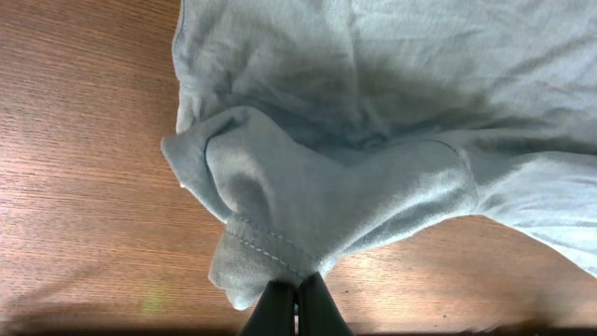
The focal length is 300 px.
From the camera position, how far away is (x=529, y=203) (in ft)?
0.86

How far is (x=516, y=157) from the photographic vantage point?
0.24 metres

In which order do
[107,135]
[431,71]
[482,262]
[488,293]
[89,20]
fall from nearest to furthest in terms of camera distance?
[89,20], [107,135], [431,71], [482,262], [488,293]

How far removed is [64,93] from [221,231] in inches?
4.95

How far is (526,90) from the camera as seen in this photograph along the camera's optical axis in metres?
0.22

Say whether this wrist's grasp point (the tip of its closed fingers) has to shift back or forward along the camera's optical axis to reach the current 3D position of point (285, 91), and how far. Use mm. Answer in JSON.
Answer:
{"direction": "forward", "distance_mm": 94}

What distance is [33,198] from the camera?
183 mm

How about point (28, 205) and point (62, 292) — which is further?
point (62, 292)

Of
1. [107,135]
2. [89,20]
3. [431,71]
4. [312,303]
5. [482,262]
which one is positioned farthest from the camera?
[482,262]

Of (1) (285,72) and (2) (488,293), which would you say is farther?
(2) (488,293)

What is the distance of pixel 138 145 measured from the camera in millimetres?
183

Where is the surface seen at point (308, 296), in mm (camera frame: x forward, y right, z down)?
(69, 2, 29)

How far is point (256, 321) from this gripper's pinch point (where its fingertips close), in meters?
0.04

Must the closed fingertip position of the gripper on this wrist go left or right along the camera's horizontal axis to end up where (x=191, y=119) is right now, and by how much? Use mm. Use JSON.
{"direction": "left", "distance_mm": 63}

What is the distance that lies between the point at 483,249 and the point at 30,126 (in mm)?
366

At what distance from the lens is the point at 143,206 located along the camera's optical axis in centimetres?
20.0

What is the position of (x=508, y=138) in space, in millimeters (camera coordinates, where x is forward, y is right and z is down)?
(234, 163, -23)

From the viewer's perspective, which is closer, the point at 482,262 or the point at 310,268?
the point at 310,268

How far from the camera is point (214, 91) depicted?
17.8 cm

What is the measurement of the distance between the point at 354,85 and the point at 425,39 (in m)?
0.05

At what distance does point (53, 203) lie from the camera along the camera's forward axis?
7.36 inches

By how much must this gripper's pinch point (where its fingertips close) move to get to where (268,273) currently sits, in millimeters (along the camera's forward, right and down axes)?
(7, -10, 2)

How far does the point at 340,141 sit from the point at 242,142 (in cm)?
7.4

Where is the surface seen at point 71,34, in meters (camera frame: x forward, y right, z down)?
(0.154, -0.117, -0.069)

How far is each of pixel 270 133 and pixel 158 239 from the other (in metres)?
0.12

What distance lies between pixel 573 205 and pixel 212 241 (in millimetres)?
317

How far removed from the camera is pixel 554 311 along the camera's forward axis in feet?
1.21
